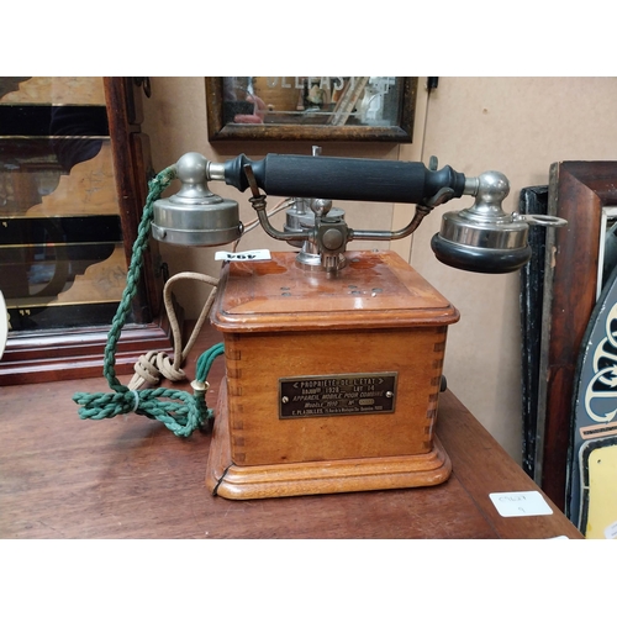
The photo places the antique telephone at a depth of 441 millimeters.
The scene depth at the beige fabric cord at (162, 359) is 587 millimeters.
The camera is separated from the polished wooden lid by 471 millimeters.
